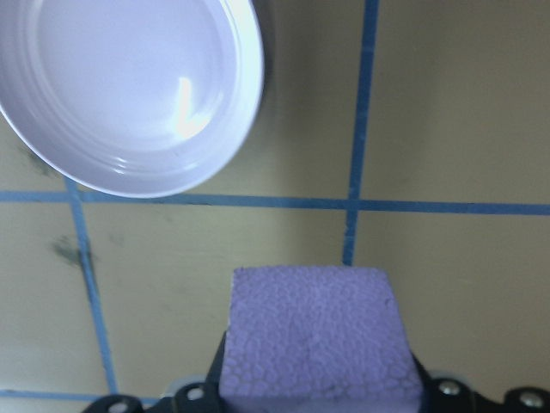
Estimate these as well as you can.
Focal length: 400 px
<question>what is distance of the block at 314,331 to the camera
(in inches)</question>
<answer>4.9 inches</answer>
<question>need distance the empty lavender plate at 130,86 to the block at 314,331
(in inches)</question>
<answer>9.9 inches</answer>
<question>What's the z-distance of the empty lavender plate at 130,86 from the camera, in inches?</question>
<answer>11.9 inches</answer>
